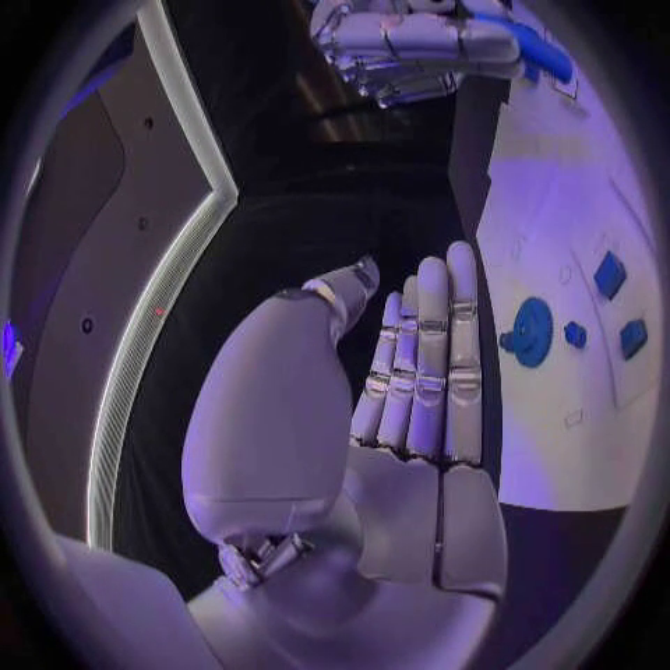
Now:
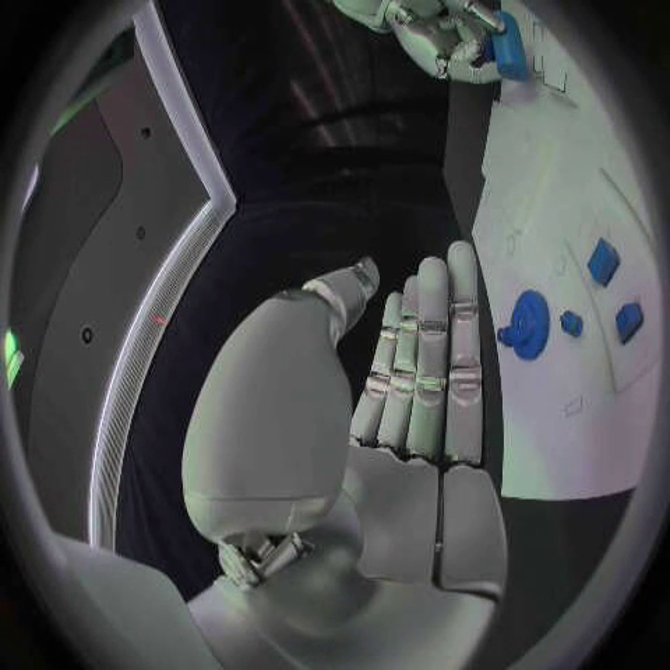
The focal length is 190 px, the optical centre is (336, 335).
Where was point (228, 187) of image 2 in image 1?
[230, 179]
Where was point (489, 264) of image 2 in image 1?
[492, 268]
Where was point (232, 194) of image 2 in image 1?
[234, 187]
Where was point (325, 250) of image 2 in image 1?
[327, 246]
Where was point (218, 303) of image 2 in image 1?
[218, 296]
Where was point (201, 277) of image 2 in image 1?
[202, 269]
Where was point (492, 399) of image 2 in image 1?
[491, 404]
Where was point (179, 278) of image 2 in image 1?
[179, 270]
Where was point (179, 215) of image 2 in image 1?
[180, 207]
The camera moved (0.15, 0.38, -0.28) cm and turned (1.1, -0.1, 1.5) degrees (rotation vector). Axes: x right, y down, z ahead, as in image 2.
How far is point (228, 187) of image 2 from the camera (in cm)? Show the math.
Same point in image 1: (230, 179)
Lens distortion: too large to triangulate
Estimated depth ≈ 105.3 cm
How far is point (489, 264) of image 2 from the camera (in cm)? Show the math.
Same point in image 1: (492, 268)
Lens distortion: too large to triangulate
Estimated depth ≈ 25.5 cm
